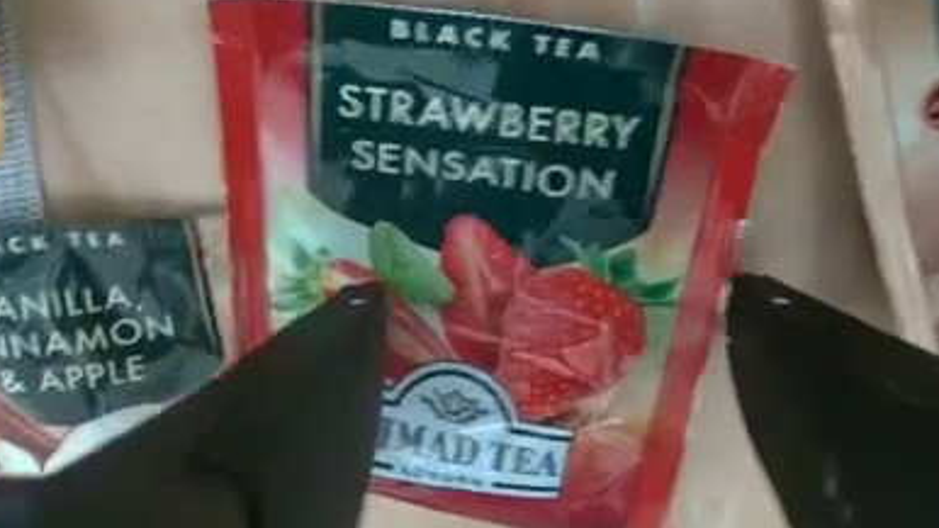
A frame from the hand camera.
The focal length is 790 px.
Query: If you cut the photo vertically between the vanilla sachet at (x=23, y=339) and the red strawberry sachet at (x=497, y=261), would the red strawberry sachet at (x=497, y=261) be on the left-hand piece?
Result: no
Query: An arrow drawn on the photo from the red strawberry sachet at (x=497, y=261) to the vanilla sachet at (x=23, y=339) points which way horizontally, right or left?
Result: left
